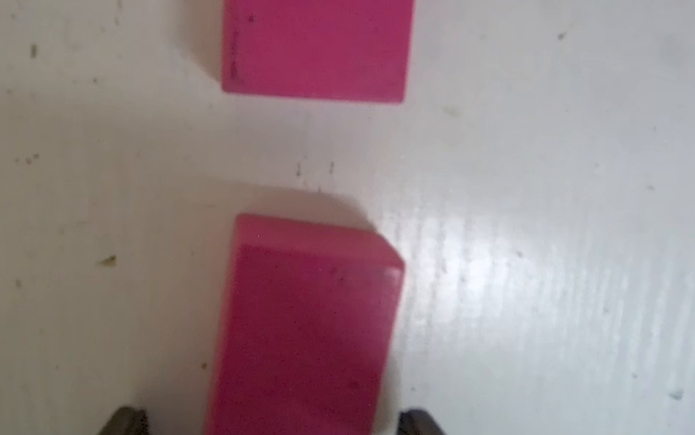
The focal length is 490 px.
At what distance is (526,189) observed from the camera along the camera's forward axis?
100 mm

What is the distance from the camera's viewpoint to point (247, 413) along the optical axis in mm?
84

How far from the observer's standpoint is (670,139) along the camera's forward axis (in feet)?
0.337

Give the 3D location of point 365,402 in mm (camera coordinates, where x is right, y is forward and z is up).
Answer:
(2, 88, -29)

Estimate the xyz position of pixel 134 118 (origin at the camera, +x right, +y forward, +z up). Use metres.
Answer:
(-0.037, 0.079, 0.016)

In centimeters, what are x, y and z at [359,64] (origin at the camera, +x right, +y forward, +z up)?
(0.1, 7.3, 2.2)

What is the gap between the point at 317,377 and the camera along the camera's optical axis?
0.085 m

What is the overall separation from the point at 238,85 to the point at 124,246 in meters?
0.037

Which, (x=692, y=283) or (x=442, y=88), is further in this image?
(x=692, y=283)

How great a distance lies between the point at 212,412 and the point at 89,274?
3.2 cm

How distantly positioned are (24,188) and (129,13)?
0.112 feet

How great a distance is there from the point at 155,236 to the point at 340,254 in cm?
3.4

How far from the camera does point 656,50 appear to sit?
0.096 metres

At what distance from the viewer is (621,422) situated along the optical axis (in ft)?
0.401

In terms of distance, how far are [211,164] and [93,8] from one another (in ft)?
0.103

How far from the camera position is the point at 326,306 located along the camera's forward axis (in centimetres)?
8.2

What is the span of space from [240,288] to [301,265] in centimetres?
1.0

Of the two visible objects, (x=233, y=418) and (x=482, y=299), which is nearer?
(x=233, y=418)

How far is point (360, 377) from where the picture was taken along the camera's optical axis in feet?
0.285

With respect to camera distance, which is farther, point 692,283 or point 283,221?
point 692,283

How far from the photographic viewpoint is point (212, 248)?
3.53 inches
